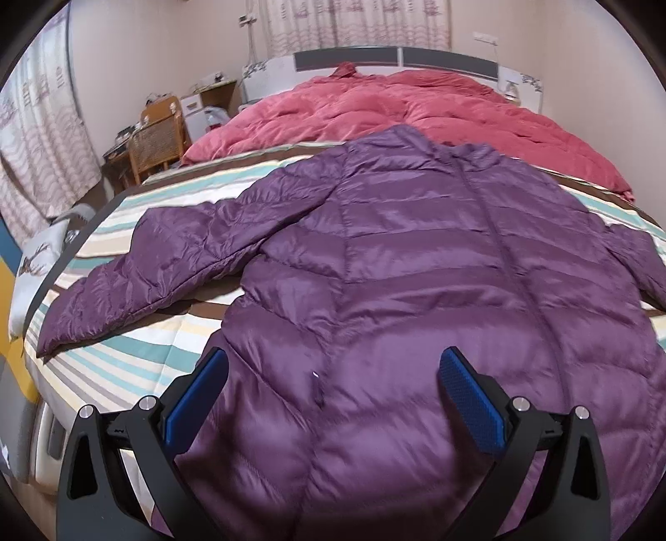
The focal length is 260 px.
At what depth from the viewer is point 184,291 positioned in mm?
200

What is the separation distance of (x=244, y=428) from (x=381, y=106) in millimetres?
842

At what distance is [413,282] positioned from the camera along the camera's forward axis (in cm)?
15.4

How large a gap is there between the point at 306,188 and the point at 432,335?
0.198 meters

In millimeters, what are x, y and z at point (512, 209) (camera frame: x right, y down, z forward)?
(190, -75, 215)

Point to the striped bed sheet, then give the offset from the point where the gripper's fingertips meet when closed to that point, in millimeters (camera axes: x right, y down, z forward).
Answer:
(124, 357), offset (-192, 37, 41)

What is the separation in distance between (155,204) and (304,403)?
47.2cm

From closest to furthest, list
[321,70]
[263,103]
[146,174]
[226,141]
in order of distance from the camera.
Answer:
[226,141] → [263,103] → [146,174] → [321,70]

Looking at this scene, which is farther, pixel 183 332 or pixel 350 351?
pixel 183 332

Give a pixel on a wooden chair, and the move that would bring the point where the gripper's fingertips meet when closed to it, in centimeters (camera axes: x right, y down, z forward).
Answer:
(155,139), offset (-97.3, -81.0, 87.7)

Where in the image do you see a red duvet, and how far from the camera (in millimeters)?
[416, 108], 638 millimeters

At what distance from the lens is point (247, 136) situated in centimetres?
59.5

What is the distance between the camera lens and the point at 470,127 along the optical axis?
0.518 m

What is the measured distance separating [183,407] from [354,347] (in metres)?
0.083

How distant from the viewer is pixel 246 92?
6.097ft

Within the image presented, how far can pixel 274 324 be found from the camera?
144 mm

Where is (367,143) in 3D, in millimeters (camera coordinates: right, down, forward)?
(46, -179, 301)

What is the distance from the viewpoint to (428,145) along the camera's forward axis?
29.3 centimetres

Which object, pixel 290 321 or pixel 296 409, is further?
pixel 290 321

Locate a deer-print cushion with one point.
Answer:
[33,261]

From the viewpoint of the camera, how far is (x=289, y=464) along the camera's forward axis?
89mm
